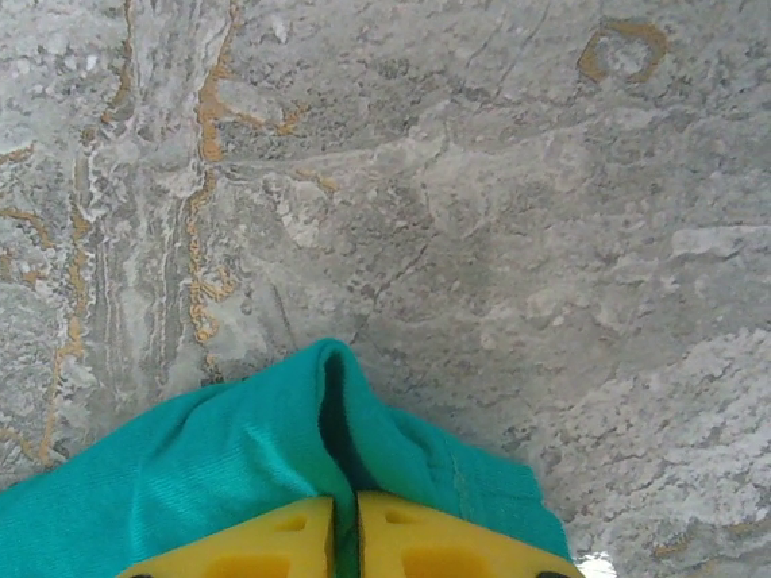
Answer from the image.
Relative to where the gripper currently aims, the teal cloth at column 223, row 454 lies 2.1 centimeters to the left and 1.2 centimeters up.
